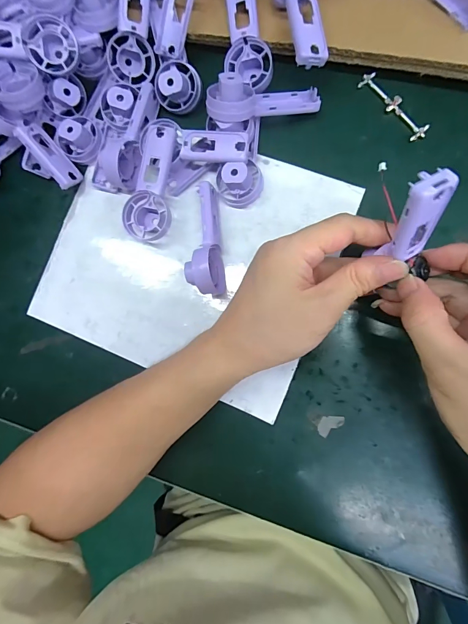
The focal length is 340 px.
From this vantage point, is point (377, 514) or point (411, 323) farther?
point (377, 514)

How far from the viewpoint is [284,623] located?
0.269 m

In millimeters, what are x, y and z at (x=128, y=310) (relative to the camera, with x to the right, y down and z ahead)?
(-93, -2, 307)

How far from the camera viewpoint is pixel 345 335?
28.3 centimetres

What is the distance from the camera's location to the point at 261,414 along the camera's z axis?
289 millimetres

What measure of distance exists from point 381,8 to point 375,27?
0.64 inches

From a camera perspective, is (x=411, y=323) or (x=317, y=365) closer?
(x=411, y=323)

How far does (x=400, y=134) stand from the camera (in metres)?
0.280

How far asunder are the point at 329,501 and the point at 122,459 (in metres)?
0.166

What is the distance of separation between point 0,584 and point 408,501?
280 mm

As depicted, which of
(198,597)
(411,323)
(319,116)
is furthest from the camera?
(319,116)

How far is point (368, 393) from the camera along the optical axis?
0.920 feet

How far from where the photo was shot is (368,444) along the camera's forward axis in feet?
0.914

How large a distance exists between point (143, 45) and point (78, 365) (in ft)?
0.954

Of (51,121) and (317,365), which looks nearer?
(317,365)

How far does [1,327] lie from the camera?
0.326m

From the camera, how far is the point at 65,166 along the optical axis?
30.5 centimetres

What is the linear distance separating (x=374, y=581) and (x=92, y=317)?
14.74 inches

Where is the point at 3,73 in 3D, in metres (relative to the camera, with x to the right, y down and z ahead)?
(-0.191, -0.197, 0.280)

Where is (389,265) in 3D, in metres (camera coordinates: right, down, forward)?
(0.093, -0.028, 0.202)

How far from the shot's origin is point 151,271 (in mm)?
311

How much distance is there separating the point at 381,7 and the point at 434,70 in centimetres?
6.5

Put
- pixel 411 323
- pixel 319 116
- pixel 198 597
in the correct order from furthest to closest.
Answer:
pixel 319 116 > pixel 198 597 > pixel 411 323
